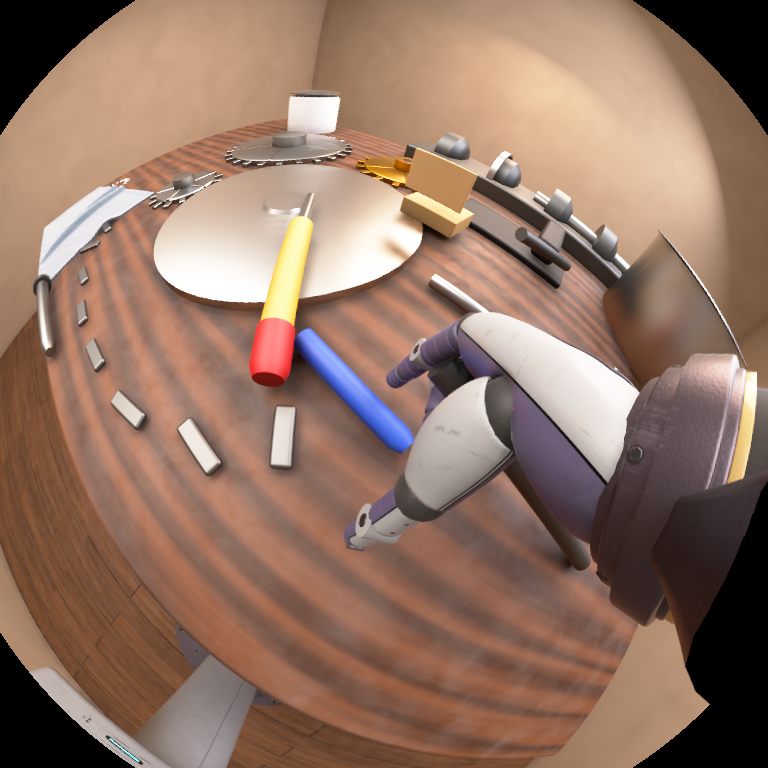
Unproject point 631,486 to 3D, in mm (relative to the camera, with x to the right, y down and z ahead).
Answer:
(45, 19, 33)

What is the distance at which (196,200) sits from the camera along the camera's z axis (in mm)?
336

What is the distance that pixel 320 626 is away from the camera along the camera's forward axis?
15.4cm

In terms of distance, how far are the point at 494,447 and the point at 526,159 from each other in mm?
2308

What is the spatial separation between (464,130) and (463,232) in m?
1.995

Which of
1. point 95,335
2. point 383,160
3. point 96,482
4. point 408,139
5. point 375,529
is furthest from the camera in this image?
point 408,139

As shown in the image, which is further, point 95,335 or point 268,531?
point 95,335

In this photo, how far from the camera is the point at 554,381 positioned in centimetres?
6.0

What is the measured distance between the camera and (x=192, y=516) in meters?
0.171

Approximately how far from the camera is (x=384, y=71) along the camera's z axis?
1229 millimetres

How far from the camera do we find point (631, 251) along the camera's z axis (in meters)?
1.276

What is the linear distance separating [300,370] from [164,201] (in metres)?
0.508

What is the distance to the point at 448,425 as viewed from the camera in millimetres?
84

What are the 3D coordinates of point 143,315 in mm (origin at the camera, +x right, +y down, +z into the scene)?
(-294, -84, 239)

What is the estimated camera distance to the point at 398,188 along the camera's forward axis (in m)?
0.480

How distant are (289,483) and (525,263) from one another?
1.667 ft

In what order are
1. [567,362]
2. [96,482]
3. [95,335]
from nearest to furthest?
[567,362]
[96,482]
[95,335]

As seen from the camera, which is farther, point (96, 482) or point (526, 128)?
point (526, 128)

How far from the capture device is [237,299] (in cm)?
25.6

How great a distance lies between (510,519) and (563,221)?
71.3cm

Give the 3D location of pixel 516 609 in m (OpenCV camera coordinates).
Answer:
(0.128, 0.218, 0.181)

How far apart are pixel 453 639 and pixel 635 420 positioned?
0.249m

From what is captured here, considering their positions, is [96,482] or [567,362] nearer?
[567,362]
